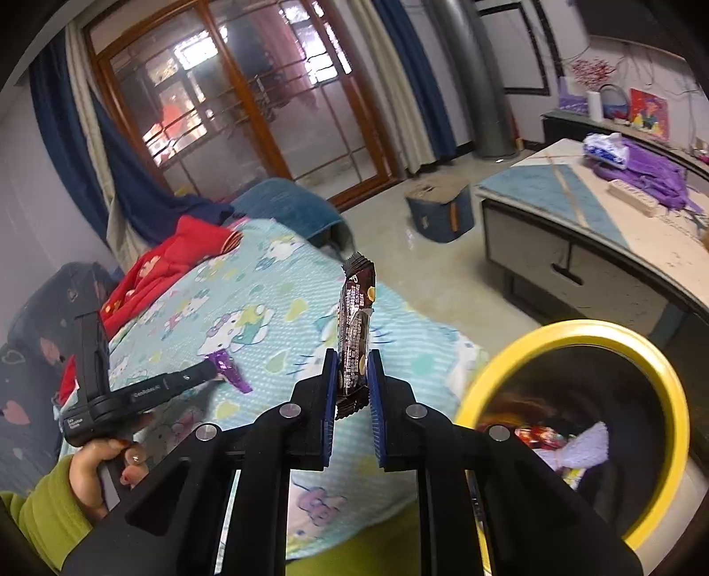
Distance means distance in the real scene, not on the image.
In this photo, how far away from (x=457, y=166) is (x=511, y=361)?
2100mm

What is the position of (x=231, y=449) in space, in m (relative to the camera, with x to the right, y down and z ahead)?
(-0.035, 0.046, 0.063)

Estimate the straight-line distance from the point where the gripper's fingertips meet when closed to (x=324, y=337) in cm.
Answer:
14.4

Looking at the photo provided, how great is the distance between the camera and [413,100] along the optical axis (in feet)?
5.057

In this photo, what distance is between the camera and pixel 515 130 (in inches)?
66.47

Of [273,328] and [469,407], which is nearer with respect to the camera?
[469,407]

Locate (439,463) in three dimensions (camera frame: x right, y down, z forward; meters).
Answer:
(0.022, 0.043, 0.056)

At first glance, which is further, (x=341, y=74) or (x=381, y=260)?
(x=341, y=74)

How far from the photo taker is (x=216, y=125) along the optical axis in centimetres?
142.7

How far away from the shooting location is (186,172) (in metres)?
1.497

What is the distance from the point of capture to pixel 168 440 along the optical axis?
0.732 ft

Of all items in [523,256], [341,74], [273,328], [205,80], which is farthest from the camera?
[341,74]

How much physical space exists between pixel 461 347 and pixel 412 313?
58mm

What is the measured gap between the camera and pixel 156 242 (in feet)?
3.786

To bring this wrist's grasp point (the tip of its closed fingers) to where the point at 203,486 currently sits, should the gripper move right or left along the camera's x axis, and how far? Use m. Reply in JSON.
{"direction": "left", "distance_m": 0.037}

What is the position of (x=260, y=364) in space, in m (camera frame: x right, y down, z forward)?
(-0.100, 0.080, 0.277)

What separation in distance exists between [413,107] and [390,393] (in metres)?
2.040

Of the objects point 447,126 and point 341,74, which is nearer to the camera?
point 341,74

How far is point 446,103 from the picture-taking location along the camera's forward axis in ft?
5.669

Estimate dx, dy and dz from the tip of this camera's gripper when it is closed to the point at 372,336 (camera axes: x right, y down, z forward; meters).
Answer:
(0.017, 0.005, 0.116)

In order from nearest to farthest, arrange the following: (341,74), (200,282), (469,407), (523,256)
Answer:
(469,407), (200,282), (523,256), (341,74)

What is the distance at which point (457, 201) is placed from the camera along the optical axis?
1.120 metres

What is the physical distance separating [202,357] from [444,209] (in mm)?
1107

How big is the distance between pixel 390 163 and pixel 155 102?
6.218 ft

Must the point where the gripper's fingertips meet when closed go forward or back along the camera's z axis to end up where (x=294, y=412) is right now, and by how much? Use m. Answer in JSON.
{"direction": "back", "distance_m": 0.054}

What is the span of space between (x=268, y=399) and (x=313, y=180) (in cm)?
196.8

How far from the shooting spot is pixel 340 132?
182.7 centimetres
